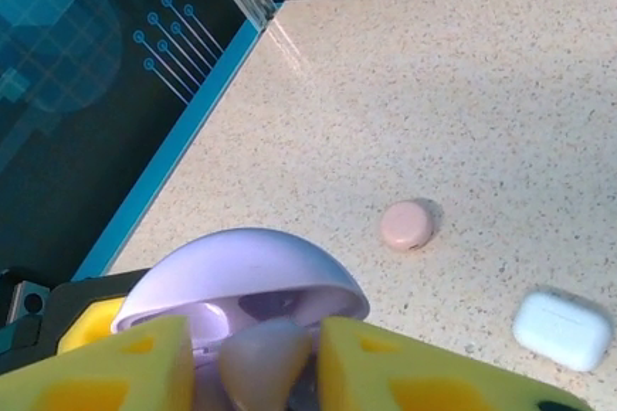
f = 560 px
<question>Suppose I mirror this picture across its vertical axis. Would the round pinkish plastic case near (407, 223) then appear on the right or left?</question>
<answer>left</answer>
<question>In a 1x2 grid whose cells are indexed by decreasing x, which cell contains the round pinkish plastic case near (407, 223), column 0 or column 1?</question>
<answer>column 0</answer>
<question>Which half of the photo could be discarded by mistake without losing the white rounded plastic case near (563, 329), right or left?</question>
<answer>left</answer>
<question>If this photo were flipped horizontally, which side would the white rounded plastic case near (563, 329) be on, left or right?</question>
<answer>left</answer>
